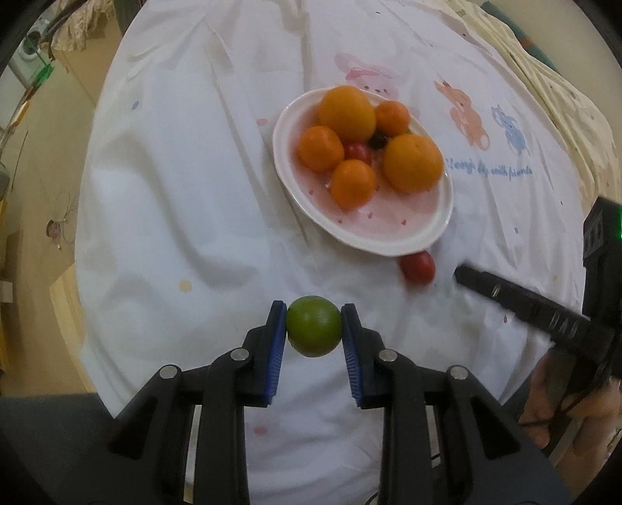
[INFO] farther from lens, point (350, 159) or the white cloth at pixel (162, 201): point (350, 159)
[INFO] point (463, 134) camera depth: 0.27 metres
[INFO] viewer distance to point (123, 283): 0.14 metres
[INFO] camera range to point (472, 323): 0.22 metres
